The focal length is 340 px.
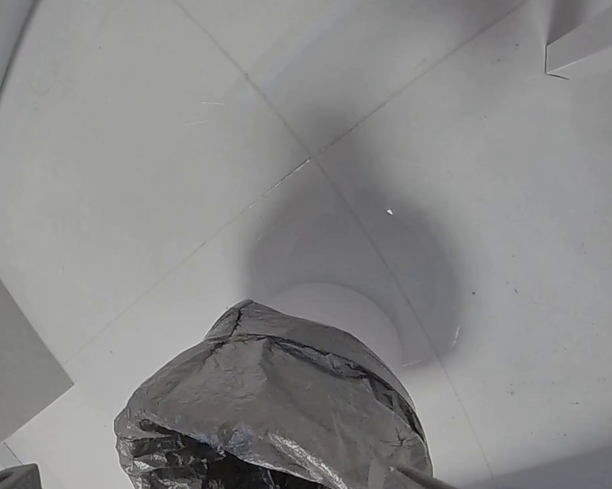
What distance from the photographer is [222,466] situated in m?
0.281

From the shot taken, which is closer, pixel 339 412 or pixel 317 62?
pixel 339 412

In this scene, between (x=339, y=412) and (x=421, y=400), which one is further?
(x=421, y=400)

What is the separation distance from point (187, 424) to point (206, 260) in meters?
0.291

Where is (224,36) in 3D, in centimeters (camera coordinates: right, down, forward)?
(-7.2, -22.0, 33.5)

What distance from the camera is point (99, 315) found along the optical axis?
1.772 ft

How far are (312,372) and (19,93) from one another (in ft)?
2.030

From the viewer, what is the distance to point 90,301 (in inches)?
21.15

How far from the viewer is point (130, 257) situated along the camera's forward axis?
471mm

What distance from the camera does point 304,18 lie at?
1.027ft

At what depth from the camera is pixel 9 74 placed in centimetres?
41.8

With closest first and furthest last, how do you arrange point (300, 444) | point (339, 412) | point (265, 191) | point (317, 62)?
point (300, 444) → point (339, 412) → point (317, 62) → point (265, 191)

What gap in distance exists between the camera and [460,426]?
402 millimetres

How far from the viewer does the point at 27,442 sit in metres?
1.060

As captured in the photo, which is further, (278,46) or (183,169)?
(183,169)

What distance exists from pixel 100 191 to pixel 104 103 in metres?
0.130

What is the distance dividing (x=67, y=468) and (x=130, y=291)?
1.156 metres

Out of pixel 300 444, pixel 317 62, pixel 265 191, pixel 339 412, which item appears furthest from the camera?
pixel 265 191

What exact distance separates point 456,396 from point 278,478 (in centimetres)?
23.1

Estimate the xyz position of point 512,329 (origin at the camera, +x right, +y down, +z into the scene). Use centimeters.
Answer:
(22.4, 8.1, 35.2)

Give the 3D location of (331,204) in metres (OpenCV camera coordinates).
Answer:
(0.027, -0.041, 0.368)

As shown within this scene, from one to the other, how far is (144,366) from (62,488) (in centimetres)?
143.5

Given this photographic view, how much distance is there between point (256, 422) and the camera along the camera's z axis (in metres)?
0.161
